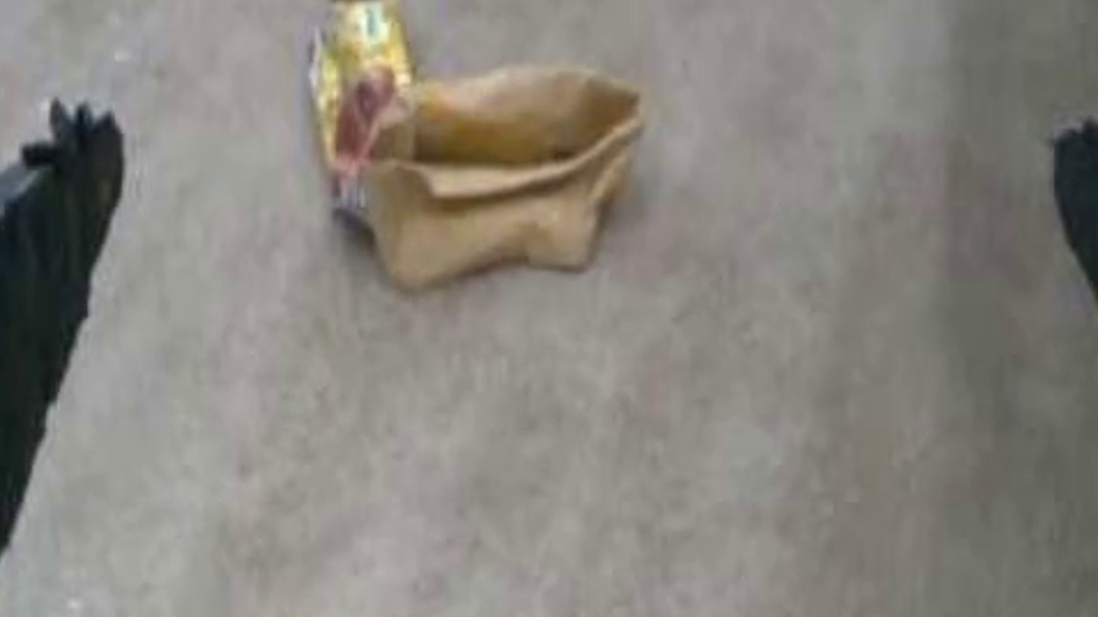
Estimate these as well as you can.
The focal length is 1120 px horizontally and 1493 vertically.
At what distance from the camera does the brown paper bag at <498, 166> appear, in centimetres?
71.5 cm
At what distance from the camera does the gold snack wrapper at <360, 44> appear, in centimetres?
83.7 cm
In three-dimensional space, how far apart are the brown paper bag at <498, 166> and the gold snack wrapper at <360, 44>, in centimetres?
17.3 cm
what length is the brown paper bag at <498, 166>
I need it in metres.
0.168 m
